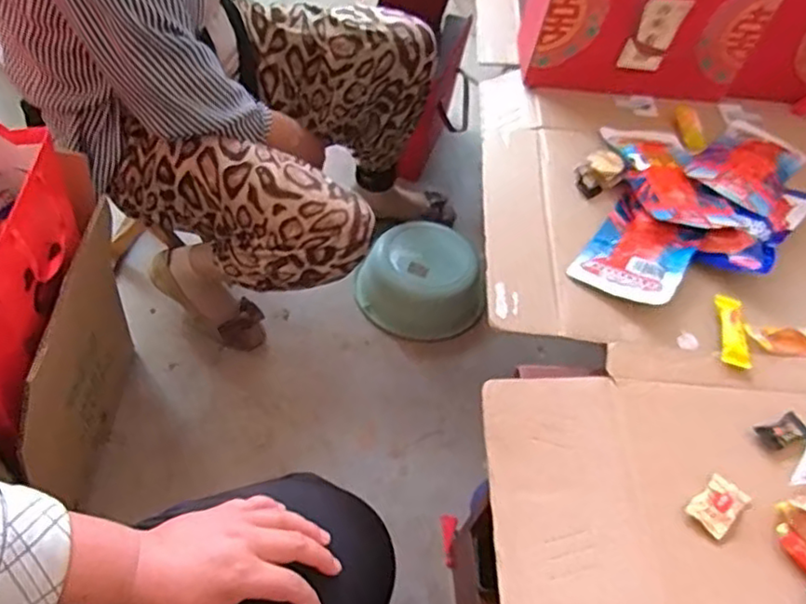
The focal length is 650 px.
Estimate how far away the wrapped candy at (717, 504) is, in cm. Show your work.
Edge pixels: (735, 485), (700, 530)
Physical span ≈ 4.7 cm
Span in pixels = √((735 - 700)² + (530 - 485)²) = 57 px
Depth = focal length · physical span / span in pixels = 650 · 4.7 / 57 = 53.6 cm
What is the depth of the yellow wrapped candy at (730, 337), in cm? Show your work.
Edge pixels: (729, 296), (737, 371)
Physical span ≈ 7.3 cm
Span in pixels = √((737 - 729)² + (371 - 296)²) = 75 px
Depth = focal length · physical span / span in pixels = 650 · 7.3 / 75 = 63.3 cm
